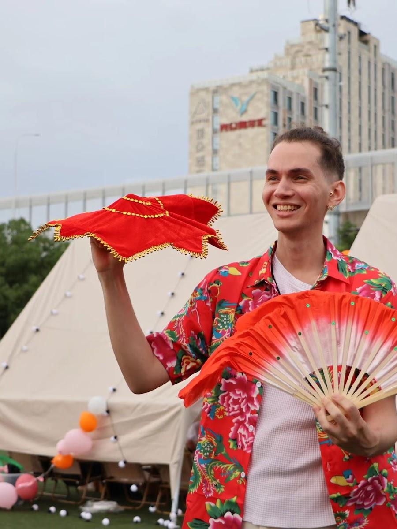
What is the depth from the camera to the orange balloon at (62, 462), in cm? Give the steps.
Opposite edges: (51, 461), (73, 461)
Physical size across the view ≈ 22.6 cm
Size in the image = 73 - 51 = 22 px
Focal length ≈ 860 px
Depth = focal length * physical size / size in the image = 860 * 22.6 / 22 = 883.5 cm
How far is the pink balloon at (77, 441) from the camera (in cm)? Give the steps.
Opposite edges: (64, 442), (92, 442)
Physical size across the view ≈ 28.5 cm
Size in the image = 92 - 64 = 28 px
Depth = focal length * physical size / size in the image = 860 * 28.5 / 28 = 875.4 cm
